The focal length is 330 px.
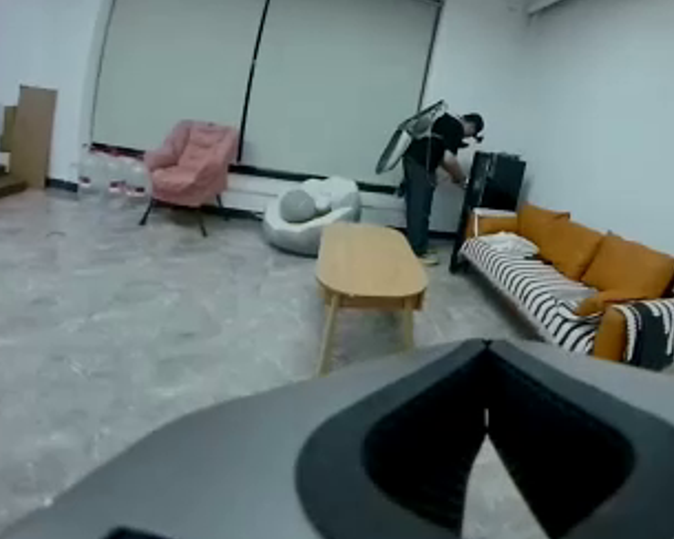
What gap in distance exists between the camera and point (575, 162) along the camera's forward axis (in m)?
1.975

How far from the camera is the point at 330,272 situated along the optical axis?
5.058ft

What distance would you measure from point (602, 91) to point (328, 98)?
2561 millimetres

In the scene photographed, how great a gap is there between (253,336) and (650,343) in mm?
1861

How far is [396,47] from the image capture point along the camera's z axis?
9.550 ft

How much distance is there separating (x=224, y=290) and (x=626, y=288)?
2.315 meters

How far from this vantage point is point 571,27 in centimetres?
189.0

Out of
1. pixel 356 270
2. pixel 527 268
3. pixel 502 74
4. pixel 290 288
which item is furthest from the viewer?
pixel 502 74

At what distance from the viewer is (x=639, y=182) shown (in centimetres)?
138.4

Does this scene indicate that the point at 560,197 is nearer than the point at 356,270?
No

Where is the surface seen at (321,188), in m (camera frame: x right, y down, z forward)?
(-0.157, -0.710, 3.056)

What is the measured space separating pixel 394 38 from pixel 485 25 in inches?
38.97

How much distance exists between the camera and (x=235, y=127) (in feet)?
10.864

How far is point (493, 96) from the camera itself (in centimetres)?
286.2

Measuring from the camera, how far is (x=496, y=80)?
280.2 cm

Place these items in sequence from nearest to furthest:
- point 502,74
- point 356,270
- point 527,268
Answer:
point 356,270, point 527,268, point 502,74

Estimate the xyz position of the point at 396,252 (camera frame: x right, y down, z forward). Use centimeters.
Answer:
(31.6, -8.5, 183.1)

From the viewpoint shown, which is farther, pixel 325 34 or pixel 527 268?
pixel 325 34

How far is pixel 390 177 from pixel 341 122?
0.765m

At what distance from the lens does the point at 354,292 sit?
139.8cm

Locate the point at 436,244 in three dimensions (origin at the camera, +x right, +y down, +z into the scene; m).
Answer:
(0.980, -0.237, 3.300)

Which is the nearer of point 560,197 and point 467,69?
point 560,197

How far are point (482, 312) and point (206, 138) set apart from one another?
283.4 cm
